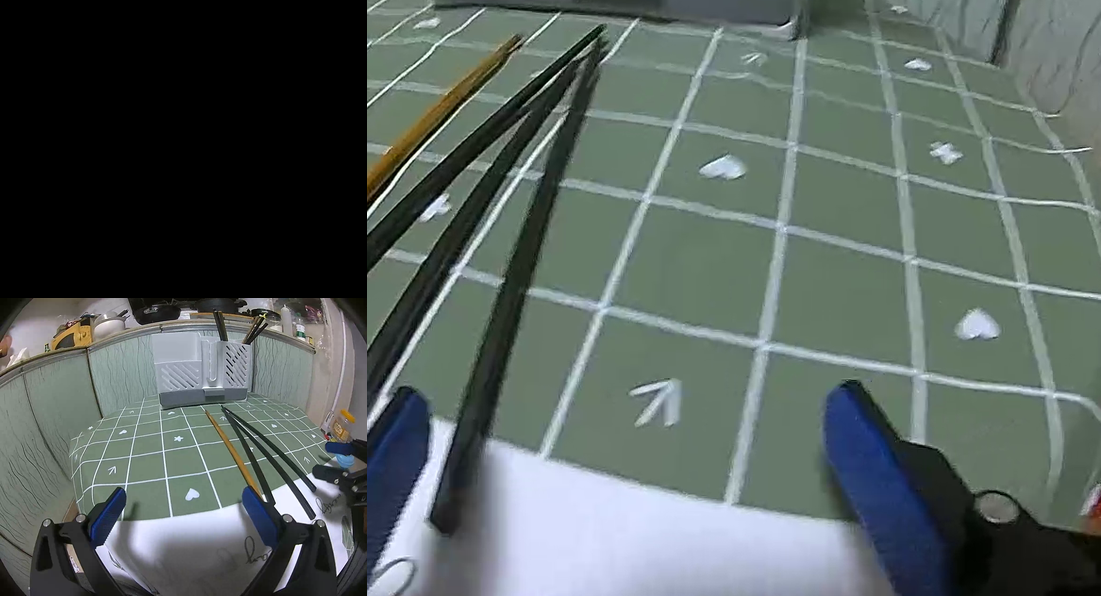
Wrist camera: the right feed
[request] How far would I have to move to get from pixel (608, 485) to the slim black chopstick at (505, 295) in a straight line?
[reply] 6.7 cm
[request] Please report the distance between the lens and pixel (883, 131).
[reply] 25.7 cm
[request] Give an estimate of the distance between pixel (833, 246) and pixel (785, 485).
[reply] 8.9 cm
